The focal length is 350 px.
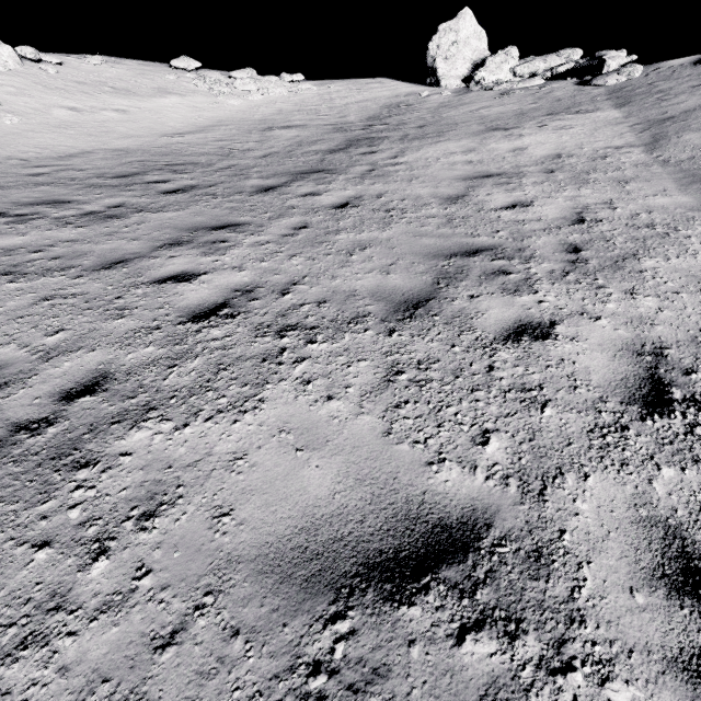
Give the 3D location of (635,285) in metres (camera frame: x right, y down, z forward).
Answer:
(3.24, -0.74, 3.98)

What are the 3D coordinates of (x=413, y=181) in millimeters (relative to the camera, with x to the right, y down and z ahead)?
(1423, -3825, 7922)

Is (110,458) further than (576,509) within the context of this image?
Yes

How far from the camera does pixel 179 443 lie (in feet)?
8.00

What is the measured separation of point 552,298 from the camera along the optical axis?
3.80 m

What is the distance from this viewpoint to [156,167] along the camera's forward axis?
9.80m

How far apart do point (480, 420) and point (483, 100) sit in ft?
55.5

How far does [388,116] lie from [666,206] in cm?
1210

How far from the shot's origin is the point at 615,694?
144cm

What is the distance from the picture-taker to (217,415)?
2.62 meters

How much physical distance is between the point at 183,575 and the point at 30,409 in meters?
2.00

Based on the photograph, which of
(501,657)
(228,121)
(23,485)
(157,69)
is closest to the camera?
(501,657)

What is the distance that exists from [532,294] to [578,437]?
196cm

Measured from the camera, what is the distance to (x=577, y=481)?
2166mm

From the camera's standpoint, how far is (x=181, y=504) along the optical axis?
2098mm

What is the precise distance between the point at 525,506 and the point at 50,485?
2.91 metres

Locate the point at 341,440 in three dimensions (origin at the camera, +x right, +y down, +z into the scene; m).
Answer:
(-0.06, 0.63, 2.43)

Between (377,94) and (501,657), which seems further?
(377,94)

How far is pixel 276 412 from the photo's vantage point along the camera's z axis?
2635mm

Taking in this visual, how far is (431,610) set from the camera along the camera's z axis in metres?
1.67

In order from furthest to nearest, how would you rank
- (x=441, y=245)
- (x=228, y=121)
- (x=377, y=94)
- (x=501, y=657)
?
(x=377, y=94), (x=228, y=121), (x=441, y=245), (x=501, y=657)

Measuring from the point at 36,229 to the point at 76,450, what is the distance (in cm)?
565

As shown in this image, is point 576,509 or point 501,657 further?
point 576,509
